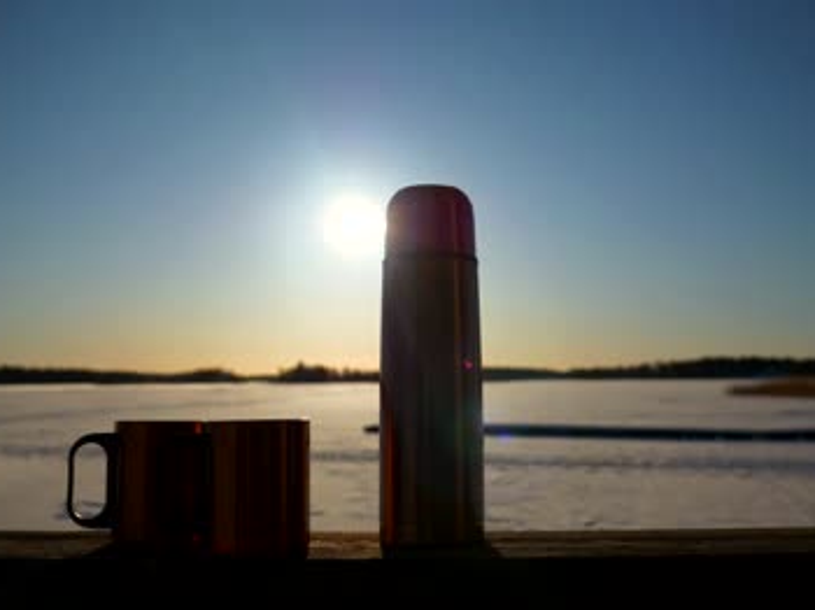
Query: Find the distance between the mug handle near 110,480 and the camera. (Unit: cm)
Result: Roughly 84.1 cm.
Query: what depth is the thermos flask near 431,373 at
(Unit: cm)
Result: Close to 85.8 cm.
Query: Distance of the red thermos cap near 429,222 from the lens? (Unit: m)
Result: Depth: 0.867 m.
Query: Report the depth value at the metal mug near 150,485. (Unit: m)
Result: 0.826 m from the camera.
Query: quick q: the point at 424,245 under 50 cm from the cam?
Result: no
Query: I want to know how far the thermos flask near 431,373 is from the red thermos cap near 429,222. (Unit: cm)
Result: About 10.4 cm apart.
